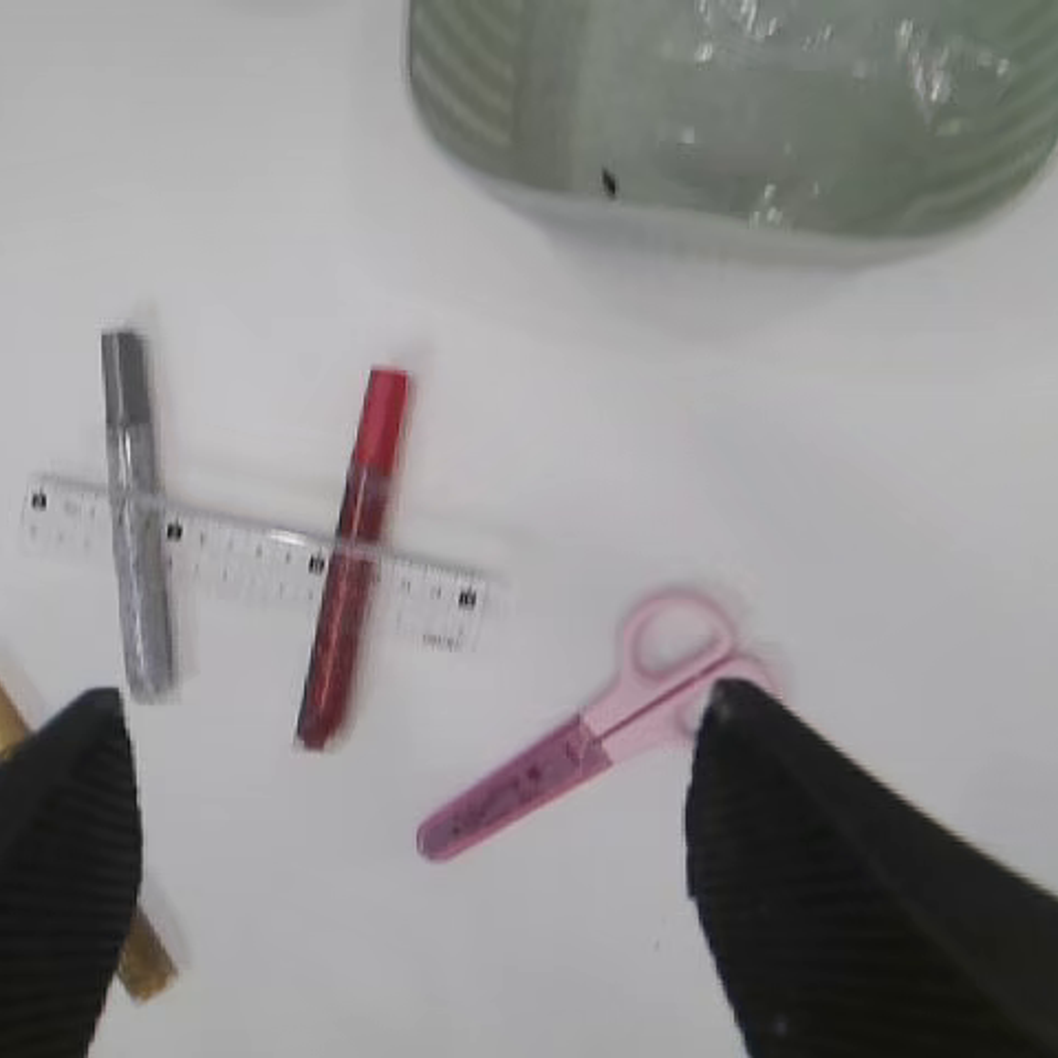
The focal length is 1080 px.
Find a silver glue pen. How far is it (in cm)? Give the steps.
Position in the image: (144, 618)
Edges: (119, 330), (152, 699)
Size in pixels = √((152 - 119)² + (699 - 330)²) = 370 px
Physical size ≈ 12.4 cm
Depth = focal length × physical size / size in pixels = 1080 × 12.4 / 370 = 36.2 cm
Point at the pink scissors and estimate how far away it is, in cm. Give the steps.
Position in the image: (655, 704)
Edges: (421, 849), (730, 626)
Size in pixels = √((730 - 421)² + (849 - 626)²) = 381 px
Physical size ≈ 12.1 cm
Depth = focal length × physical size / size in pixels = 1080 × 12.1 / 381 = 34.3 cm
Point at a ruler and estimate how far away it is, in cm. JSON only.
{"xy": [247, 560], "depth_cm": 35.1}
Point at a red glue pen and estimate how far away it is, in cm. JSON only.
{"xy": [384, 402], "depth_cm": 34.3}
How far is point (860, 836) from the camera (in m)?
0.085
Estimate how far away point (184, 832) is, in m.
0.371
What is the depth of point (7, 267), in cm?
38.8
